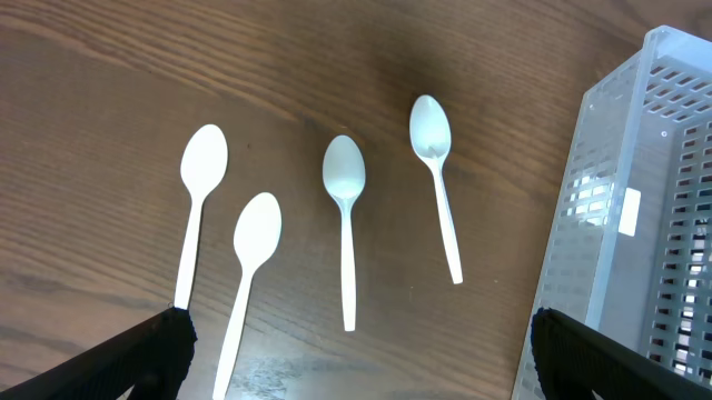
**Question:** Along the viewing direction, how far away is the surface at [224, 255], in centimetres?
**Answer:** ~30.1 centimetres

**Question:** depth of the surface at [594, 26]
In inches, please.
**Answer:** ~14.6 inches

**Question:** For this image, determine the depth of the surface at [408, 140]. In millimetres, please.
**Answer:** ~332 millimetres

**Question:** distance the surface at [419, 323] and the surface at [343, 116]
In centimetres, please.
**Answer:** ~19.6 centimetres

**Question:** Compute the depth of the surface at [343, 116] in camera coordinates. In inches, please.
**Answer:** ~13.0 inches

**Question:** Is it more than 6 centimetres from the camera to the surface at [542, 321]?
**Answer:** Yes

